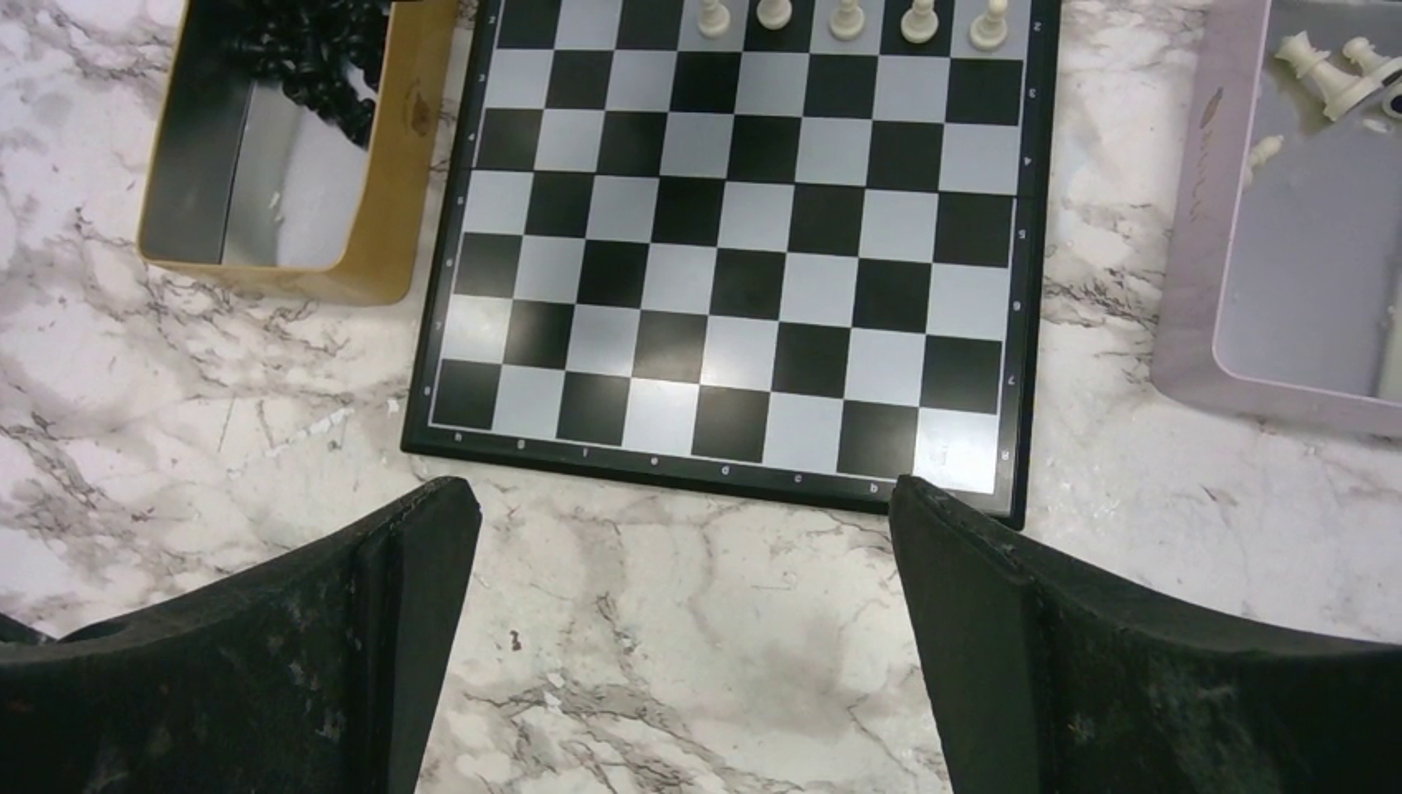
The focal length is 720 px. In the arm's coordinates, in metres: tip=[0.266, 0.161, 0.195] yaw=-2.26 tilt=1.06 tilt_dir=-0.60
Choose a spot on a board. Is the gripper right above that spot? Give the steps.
Board: pixel (738, 277)
Going straight down, the gripper lands at: (760, 515)
Gap right in the picture ≈ -0.005 m
Gap up in the picture ≈ 0.106 m
Picture right, in the arm's axes = (cos(yaw), sin(yaw)) = (cos(-2.26), sin(-2.26)) = (-0.636, -0.772)
Picture up, in the arm's axes = (-sin(yaw), cos(yaw)) = (0.772, -0.636)
Move = gap right * picture right + gap up * picture up = -0.005 * (-0.636, -0.772) + 0.106 * (0.772, -0.636) = (0.085, -0.064) m
Target = tip + move = (0.266, 0.161) + (0.085, -0.064) = (0.351, 0.097) m
Distance to move = sqrt(0.085^2 + (-0.064)^2) = 0.106 m
Lined up (within 0.02 m)? 0.106 >= 0.02, so no
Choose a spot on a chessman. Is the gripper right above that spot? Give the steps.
Chessman: pixel (308, 40)
Going straight down, the gripper lands at: (760, 515)
Gap right in the picture ≈ -0.233 m
Gap up in the picture ≈ 0.253 m
Picture right, in the arm's axes = (cos(yaw), sin(yaw)) = (cos(-2.26), sin(-2.26)) = (-0.636, -0.772)
Picture up, in the arm's axes = (-sin(yaw), cos(yaw)) = (0.772, -0.636)
Move = gap right * picture right + gap up * picture up = -0.233 * (-0.636, -0.772) + 0.253 * (0.772, -0.636) = (0.344, 0.019) m
Target = tip + move = (0.266, 0.161) + (0.344, 0.019) = (0.610, 0.180) m
Distance to move = sqrt(0.344^2 + 0.019^2) = 0.345 m
Lined up (within 0.02 m)? 0.345 >= 0.02, so no
